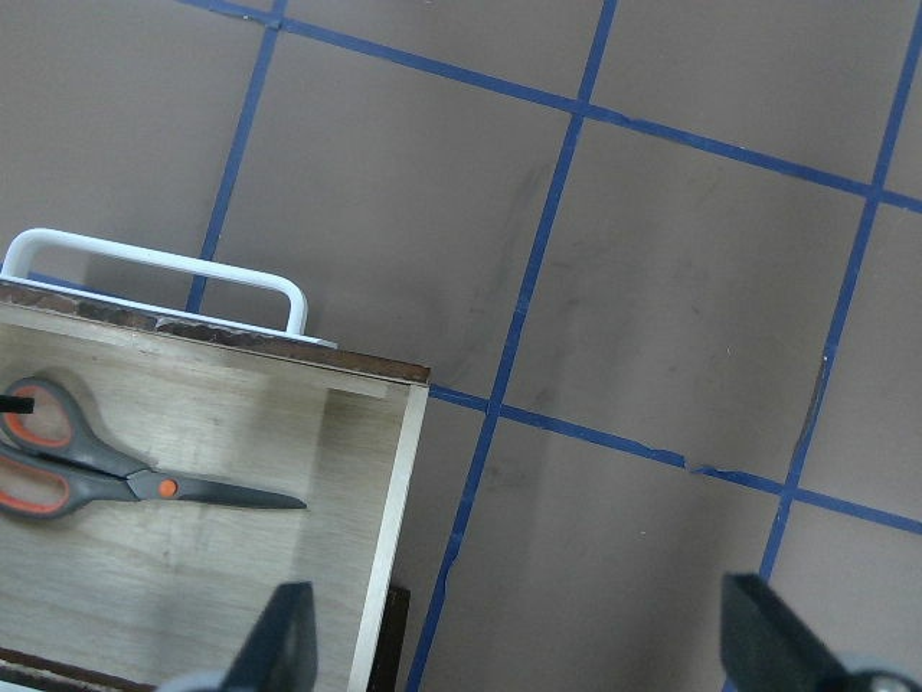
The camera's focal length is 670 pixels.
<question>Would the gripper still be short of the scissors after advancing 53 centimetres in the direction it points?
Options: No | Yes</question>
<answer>No</answer>
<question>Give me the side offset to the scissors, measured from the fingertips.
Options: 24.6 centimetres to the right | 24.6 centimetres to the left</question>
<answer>24.6 centimetres to the left</answer>
